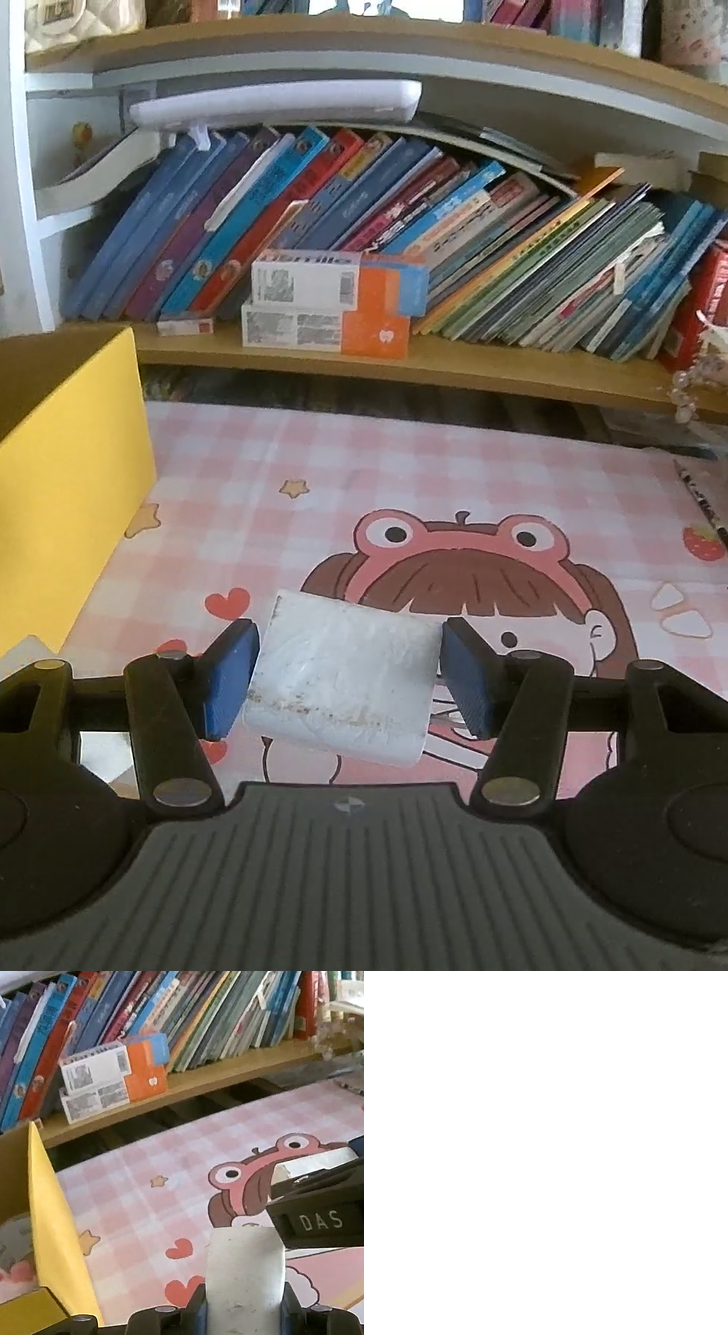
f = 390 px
Please determine whether the spot at pixel <292, 992> is closer to the camera than the upright block near <244, 1302>. Write 1 for yes and 0 for no.
0

Determine whether the spot at pixel <220, 999> or the spot at pixel <319, 1191> is closer to the camera.
The spot at pixel <319, 1191>

Which one's nearer, the spot at pixel <271, 1091> or the spot at pixel <170, 1135>?
The spot at pixel <170, 1135>

For this image, determine the depth of the spot at pixel <117, 1098>.
About 50.7cm

Estimate how far the upright block near <244, 1302> lies from the spot at pixel <271, 1091> in the physical scene.
About 61.1cm

Say the depth of the spot at pixel <121, 1216>.
About 37.7cm

